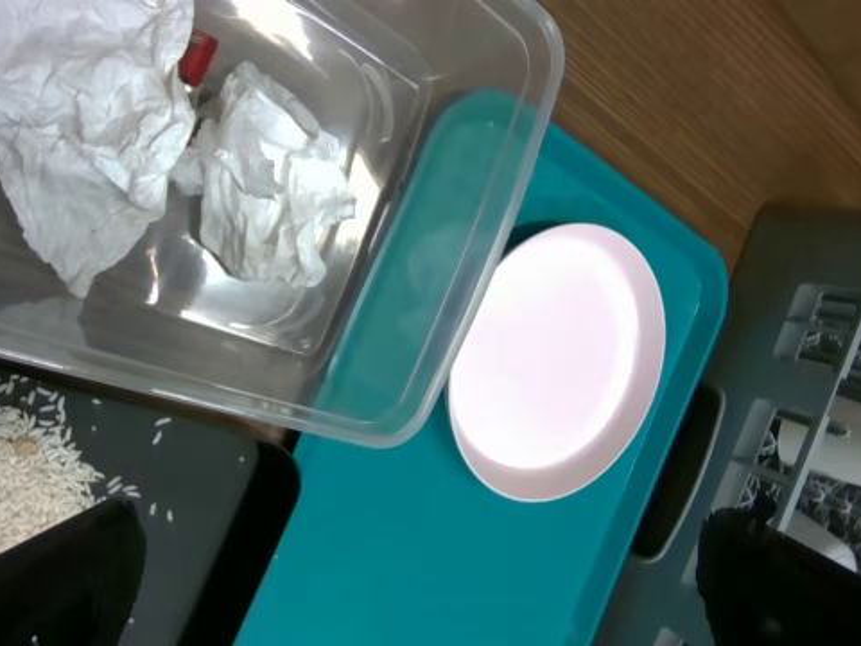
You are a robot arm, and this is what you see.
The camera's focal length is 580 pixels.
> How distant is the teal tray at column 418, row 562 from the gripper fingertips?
309 millimeters.
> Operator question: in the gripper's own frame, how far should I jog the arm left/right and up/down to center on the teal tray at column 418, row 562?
2 millimeters left, 234 millimeters down.
